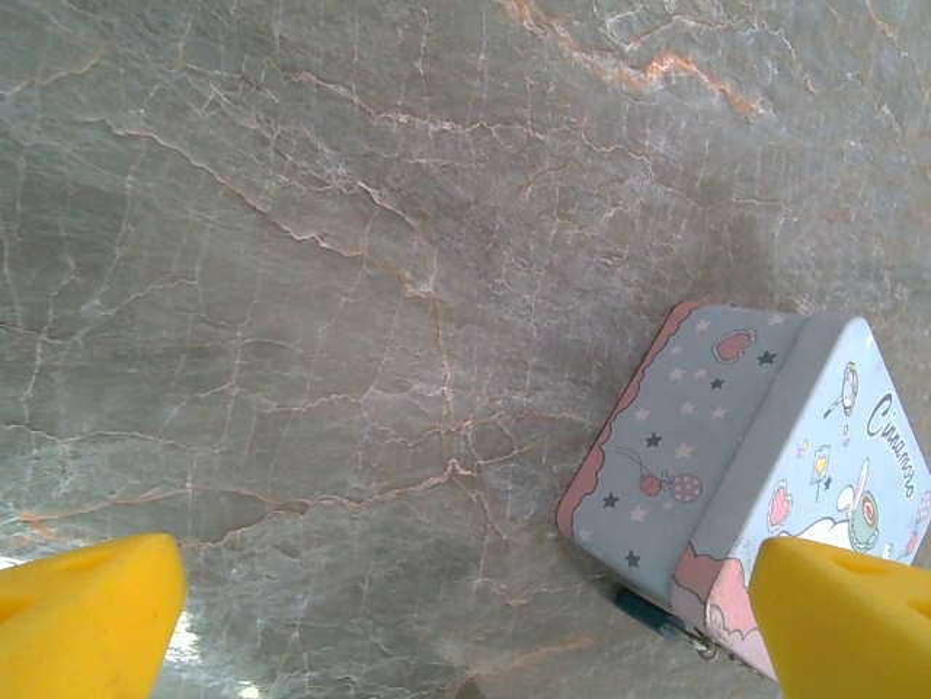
### gripper to the cartoon-printed tin seen at x=757, y=482: go left or go right?
Right

### From the tips of the fingers, how far forward along the approach axis is the cartoon-printed tin seen at x=757, y=482 in inches?
About 3.5 in

